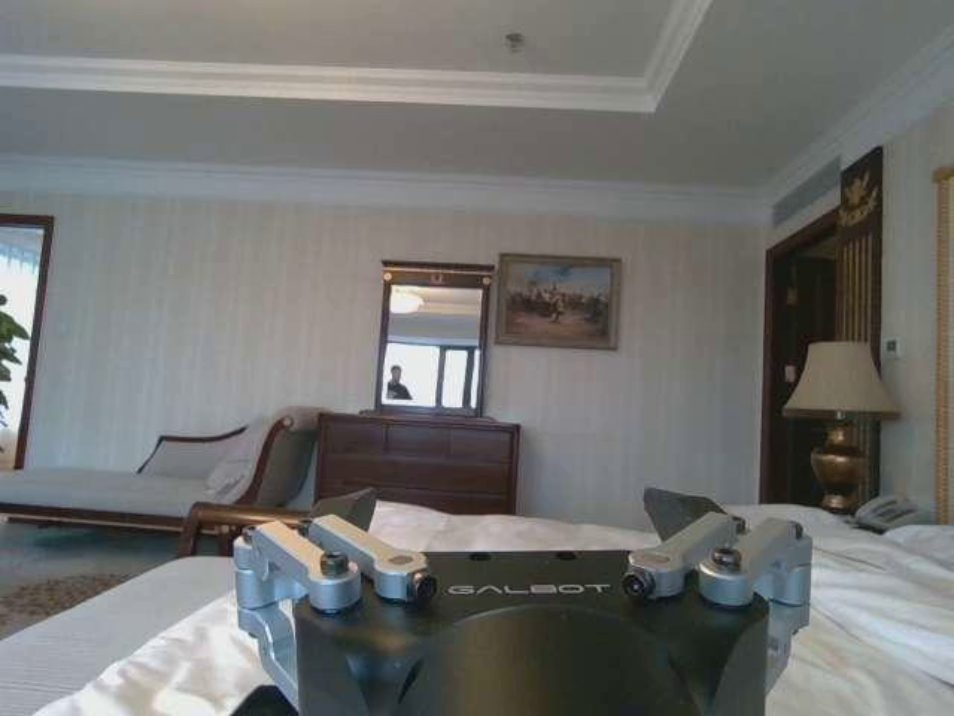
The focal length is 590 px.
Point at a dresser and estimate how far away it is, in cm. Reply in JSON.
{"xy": [441, 463], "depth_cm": 332.5}
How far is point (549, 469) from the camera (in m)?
3.77
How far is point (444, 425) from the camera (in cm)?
334.0
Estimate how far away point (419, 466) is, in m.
3.33
